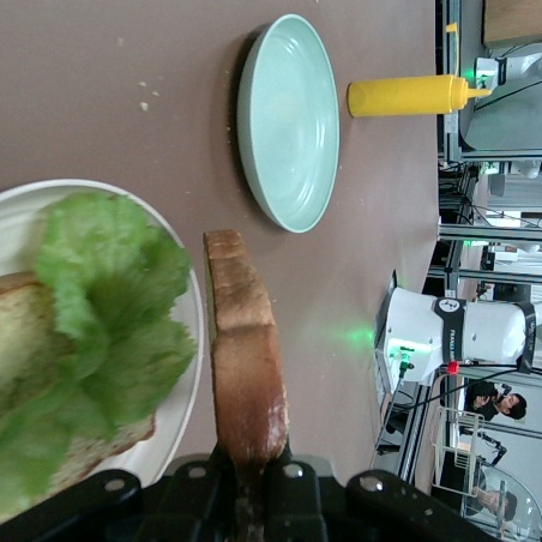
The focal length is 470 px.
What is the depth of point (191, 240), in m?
0.353
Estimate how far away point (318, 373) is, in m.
0.625
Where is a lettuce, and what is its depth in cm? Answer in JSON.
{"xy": [115, 271], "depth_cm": 24.6}
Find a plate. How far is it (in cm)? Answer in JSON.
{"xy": [288, 128], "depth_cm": 47.3}
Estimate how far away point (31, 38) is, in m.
0.229
